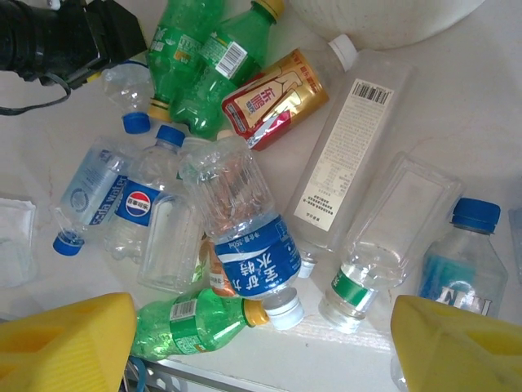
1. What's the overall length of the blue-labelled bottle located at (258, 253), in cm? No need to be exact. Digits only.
16
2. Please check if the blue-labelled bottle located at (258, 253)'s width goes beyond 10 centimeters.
No
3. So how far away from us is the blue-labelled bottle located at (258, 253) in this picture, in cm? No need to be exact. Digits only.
24
